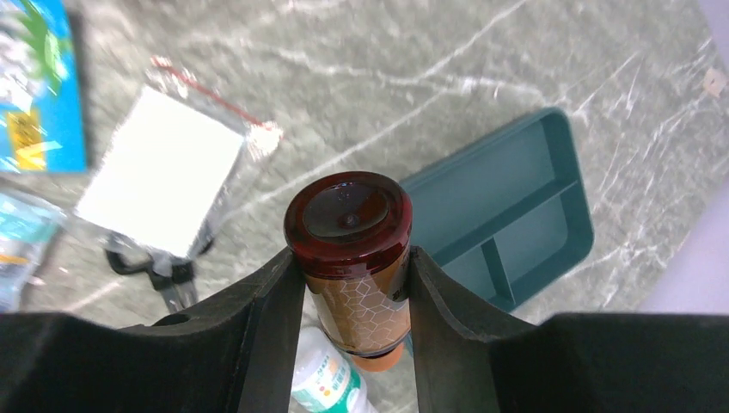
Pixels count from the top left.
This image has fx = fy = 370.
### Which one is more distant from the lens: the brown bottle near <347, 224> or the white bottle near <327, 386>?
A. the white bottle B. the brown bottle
A

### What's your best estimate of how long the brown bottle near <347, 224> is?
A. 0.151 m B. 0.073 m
B

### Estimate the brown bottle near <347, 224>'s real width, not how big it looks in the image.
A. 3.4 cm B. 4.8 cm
A

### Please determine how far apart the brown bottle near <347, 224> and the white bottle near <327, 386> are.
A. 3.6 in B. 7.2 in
B

